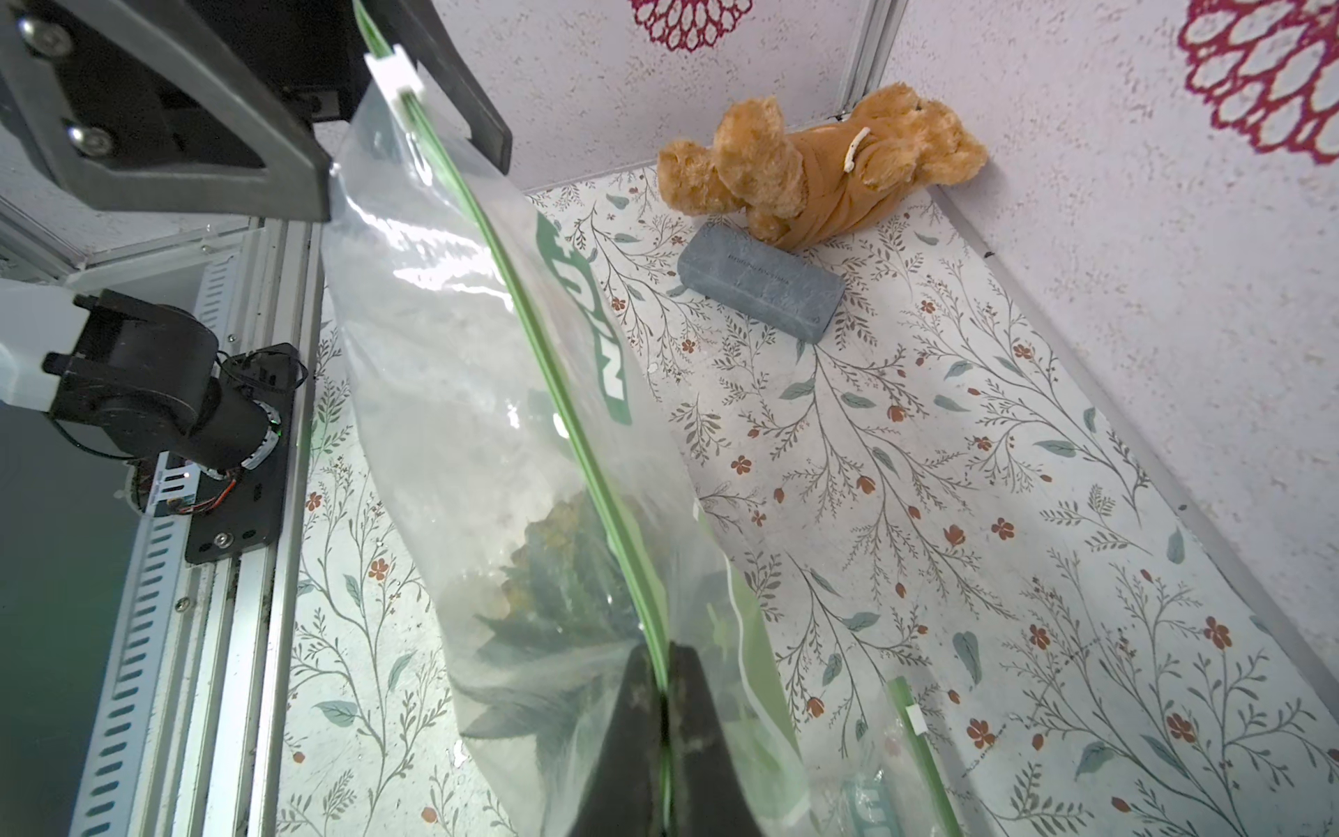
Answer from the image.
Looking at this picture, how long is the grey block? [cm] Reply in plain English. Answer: Roughly 16 cm at its longest.
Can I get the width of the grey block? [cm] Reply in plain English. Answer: 7 cm or so.
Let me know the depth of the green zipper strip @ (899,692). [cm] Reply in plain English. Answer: The depth is 33 cm.
